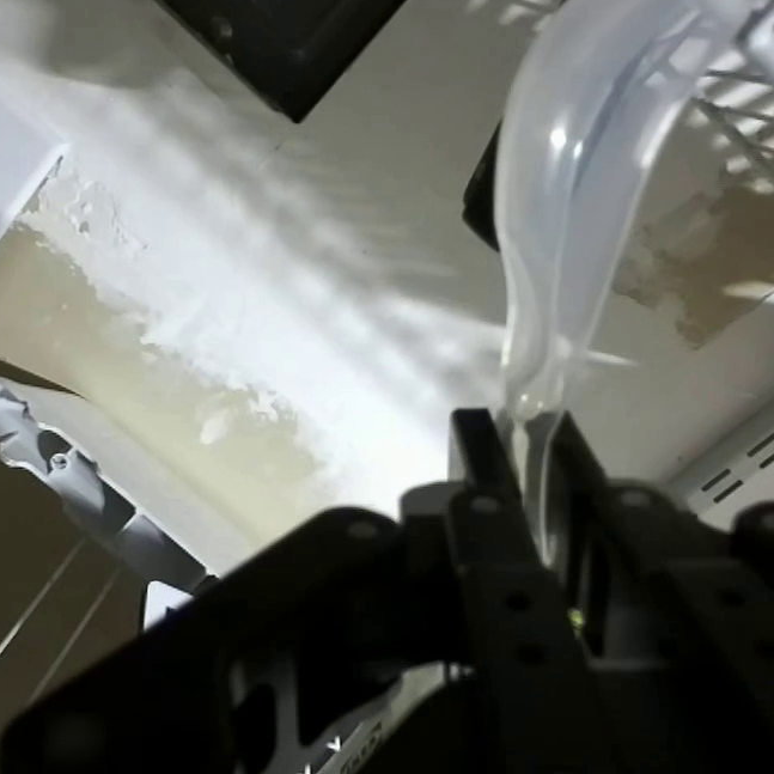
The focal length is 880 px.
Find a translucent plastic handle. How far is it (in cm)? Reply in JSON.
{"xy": [643, 28], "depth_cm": 14.2}
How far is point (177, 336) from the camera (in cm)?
52.2
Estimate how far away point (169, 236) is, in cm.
50.1
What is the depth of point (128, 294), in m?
0.516
